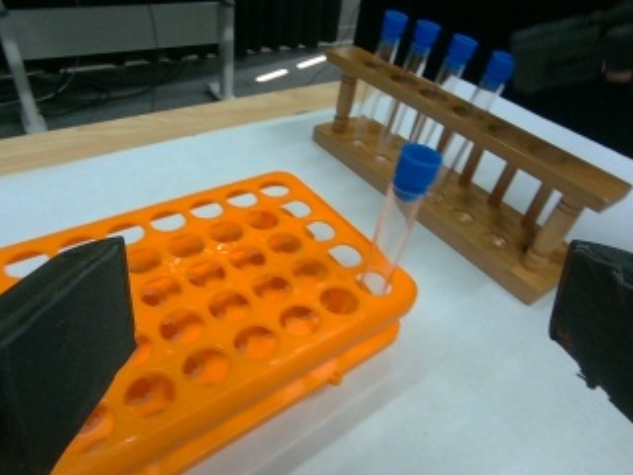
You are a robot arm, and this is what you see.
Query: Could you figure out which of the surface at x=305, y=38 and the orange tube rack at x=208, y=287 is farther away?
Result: surface at x=305, y=38
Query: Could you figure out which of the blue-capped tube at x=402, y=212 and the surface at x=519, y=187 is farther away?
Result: surface at x=519, y=187
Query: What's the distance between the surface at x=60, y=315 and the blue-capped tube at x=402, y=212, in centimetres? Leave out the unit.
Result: 13.9
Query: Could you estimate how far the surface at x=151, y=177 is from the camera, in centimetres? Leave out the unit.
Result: 33.4
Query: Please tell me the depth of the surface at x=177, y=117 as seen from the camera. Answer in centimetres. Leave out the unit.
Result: 45.7
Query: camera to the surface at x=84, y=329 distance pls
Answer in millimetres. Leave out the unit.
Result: 70
